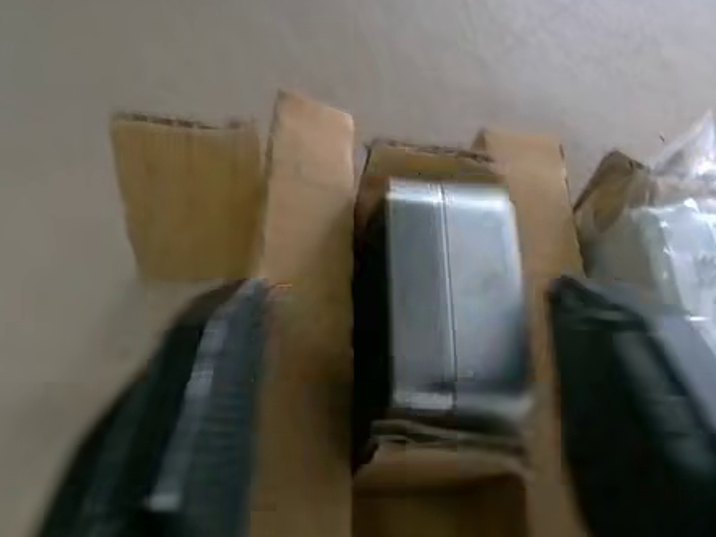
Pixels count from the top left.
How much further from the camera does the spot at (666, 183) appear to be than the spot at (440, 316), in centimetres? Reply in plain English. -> 2.2 cm farther.
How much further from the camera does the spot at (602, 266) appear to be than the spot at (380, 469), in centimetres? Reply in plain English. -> 2.5 cm farther.
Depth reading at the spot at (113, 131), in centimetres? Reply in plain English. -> 10.3 cm, roughly.
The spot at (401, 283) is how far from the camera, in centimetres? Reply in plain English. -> Approximately 9.6 cm.
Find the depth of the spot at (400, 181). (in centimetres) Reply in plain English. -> About 10.9 cm.
